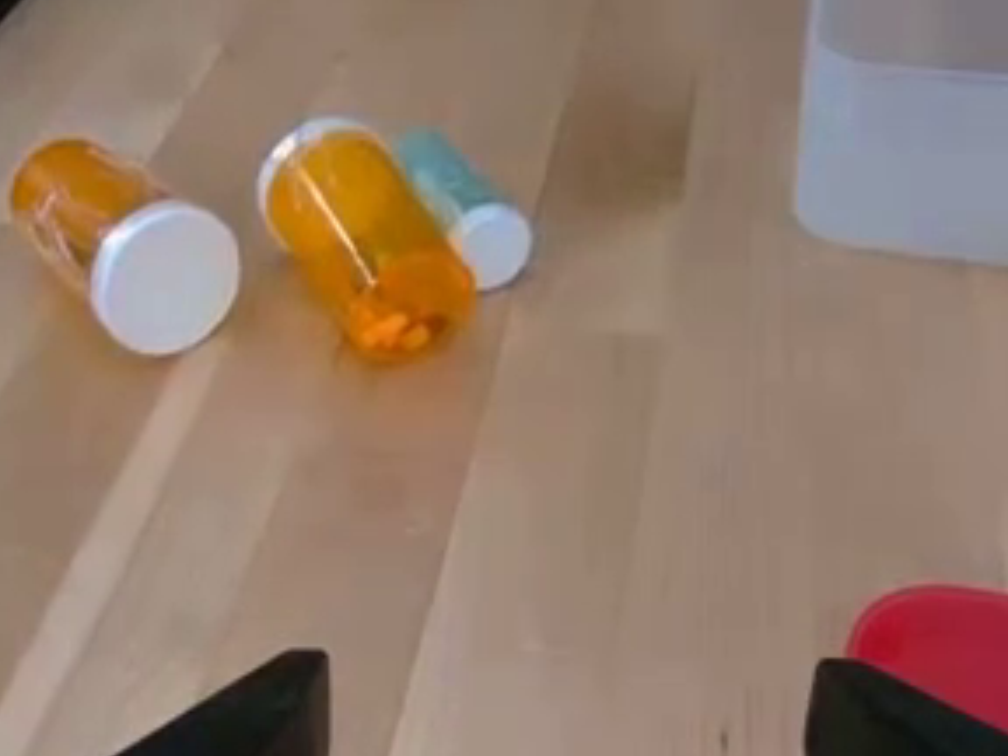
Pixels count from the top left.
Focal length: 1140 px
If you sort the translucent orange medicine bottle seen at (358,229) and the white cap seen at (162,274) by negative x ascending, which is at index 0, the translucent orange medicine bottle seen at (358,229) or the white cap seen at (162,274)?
the translucent orange medicine bottle
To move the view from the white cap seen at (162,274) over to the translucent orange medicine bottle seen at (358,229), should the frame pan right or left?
right
